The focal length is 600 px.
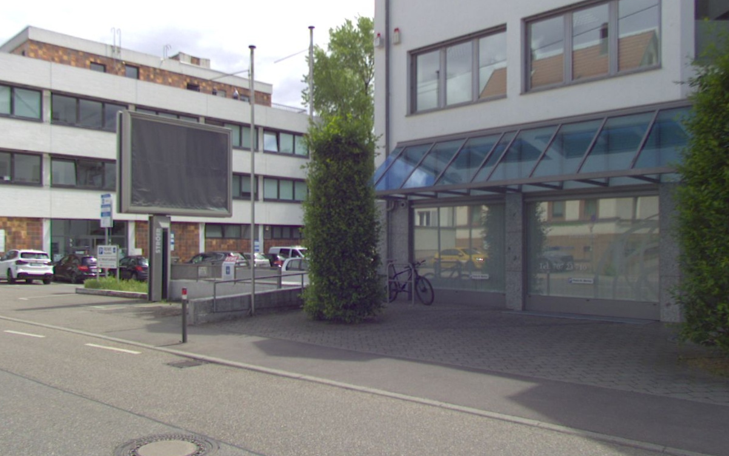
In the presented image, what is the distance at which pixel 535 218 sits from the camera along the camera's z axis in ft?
42.7

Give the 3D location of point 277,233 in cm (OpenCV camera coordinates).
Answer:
(-674, 40, 4675)

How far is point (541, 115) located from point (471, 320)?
4361mm

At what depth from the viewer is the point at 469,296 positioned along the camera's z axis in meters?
13.8

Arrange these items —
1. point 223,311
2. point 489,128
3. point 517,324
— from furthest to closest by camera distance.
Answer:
point 489,128 > point 223,311 > point 517,324

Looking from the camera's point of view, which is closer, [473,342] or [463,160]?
[473,342]

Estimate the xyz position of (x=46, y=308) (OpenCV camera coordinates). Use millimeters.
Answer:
(-8820, 2184, 16252)

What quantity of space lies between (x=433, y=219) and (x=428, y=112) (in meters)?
2.47

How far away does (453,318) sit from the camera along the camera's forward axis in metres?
11.9

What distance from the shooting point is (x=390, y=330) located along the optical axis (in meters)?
10.6

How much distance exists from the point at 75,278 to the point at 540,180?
26448 millimetres

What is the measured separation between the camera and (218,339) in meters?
10.1

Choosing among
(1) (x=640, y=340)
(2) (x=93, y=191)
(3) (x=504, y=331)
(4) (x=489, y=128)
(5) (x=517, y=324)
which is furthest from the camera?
(2) (x=93, y=191)

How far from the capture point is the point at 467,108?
13.8 metres

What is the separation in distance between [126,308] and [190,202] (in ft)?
12.6

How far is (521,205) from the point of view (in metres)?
12.9

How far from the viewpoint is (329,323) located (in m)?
11.4

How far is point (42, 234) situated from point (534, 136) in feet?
99.5

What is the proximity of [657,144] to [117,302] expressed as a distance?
1489 centimetres

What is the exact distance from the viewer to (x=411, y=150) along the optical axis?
15.1 metres

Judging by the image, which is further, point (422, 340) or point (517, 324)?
point (517, 324)

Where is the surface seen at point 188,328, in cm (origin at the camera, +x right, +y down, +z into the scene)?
(-337, 188, 1140)

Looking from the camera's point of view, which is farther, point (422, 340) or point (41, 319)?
point (41, 319)
